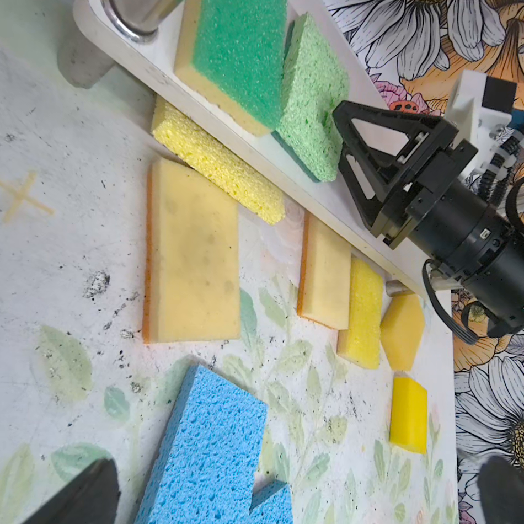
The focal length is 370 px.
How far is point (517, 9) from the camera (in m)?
0.532
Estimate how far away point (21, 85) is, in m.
0.208
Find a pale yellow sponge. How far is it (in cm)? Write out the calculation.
Location: (190, 142)
Opposite edges: (154, 114), (284, 213)
Size in the image = √((284 - 154)² + (213 - 114)²) = 163 px
Real size ≈ 12.0 cm
Distance = focal length × real size / size in the image = 370 × 12.0 / 163 = 27.2 cm
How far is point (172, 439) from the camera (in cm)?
23.7
